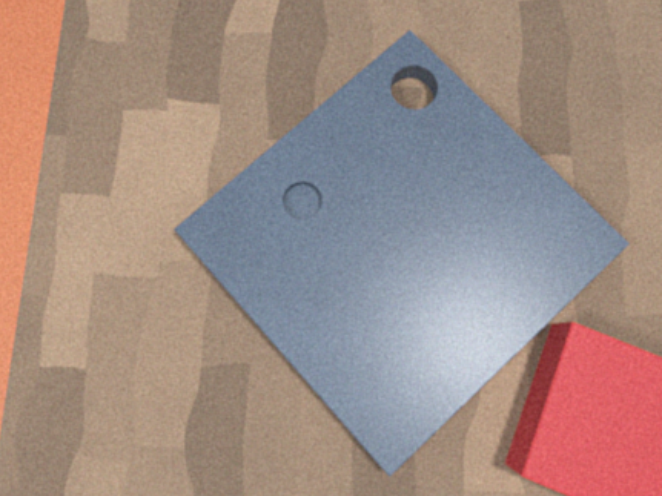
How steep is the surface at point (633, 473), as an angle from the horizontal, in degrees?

0 deg

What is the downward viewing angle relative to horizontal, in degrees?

79 deg

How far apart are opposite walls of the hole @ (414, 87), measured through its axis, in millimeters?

26 millimeters

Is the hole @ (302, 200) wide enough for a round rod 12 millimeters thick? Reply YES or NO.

YES

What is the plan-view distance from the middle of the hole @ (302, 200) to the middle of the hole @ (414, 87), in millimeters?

88 millimeters

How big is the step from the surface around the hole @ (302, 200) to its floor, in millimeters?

5 millimeters

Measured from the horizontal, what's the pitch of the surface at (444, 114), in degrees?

0 deg

